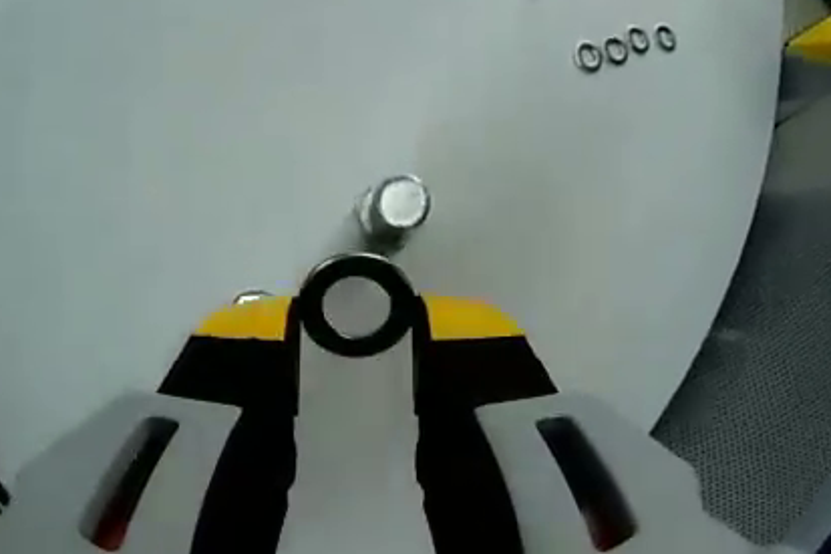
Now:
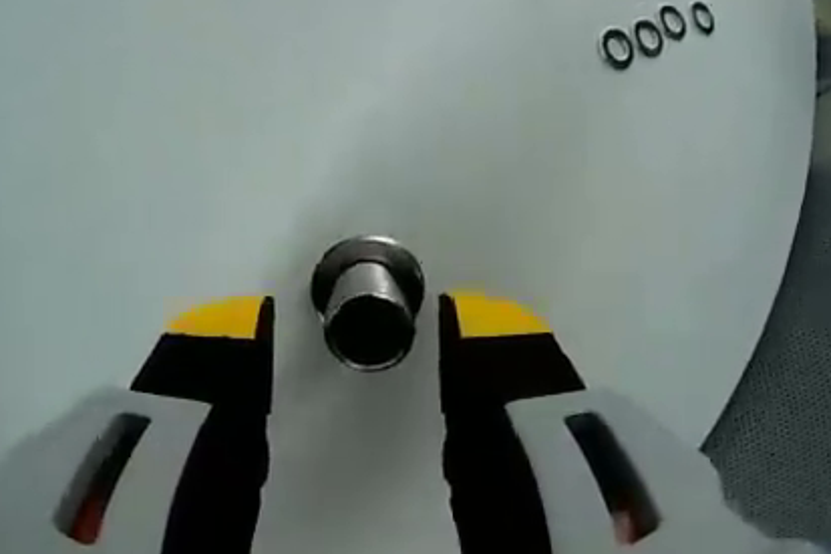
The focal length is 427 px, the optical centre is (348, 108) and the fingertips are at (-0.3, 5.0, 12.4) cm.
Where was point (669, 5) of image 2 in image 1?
[636, 27]
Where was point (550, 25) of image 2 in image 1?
[536, 39]
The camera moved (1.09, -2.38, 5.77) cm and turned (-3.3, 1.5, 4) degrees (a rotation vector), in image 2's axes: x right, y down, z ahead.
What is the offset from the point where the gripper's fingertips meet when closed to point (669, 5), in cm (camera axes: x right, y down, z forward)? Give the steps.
In image 1: (636, 27)
Lens distortion: too large to triangulate
Estimated depth ≈ 17.1 cm
Right of the camera ≈ 16.6 cm
Down from the camera ≈ -5.4 cm
Offset = (right, down, depth) - fingertips = (16.6, -5.4, 17.1) - (-0.3, 5.0, 12.4) = (16.9, -10.4, 4.7) cm
Between the fingers? no
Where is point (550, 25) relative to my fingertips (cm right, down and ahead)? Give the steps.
In image 1: (536, 39)
Lens distortion: large, but it has little effect on this depth
Without the rotation = (536, 39) rotated by (3.3, -1.5, -4) degrees = (519, 2)
Shift in x = 519 - 550 = -31 px
Pixels from centre = 519 - 348 = 171 px
Depth = (focal length · move right - pixels from centre · move ahead) / shift = (427 · 1.09 - 171 · 5.77) / (-31) = (465.43 - 986.67) / (-31) = -521.24 / (-31) = 16.8 cm
Right of the camera ≈ 8.7 cm
Down from the camera ≈ -3.6 cm
Offset = (right, down, depth) - fingertips = (8.7, -3.6, 16.8) - (-0.3, 5.0, 12.4) = (9.0, -8.6, 4.4) cm
Between the fingers? no
